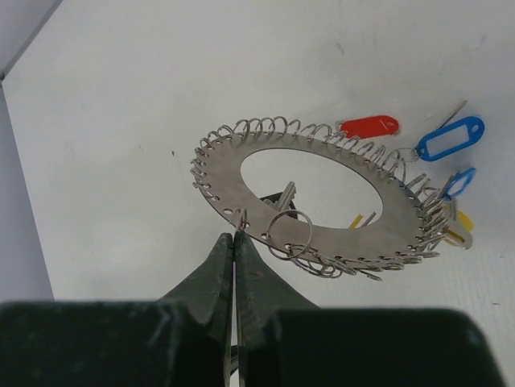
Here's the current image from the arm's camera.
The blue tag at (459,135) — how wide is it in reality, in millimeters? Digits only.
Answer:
21
